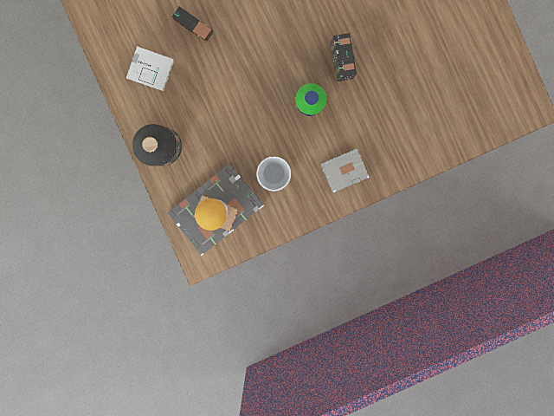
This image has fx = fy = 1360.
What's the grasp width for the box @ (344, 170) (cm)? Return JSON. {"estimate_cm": 9}
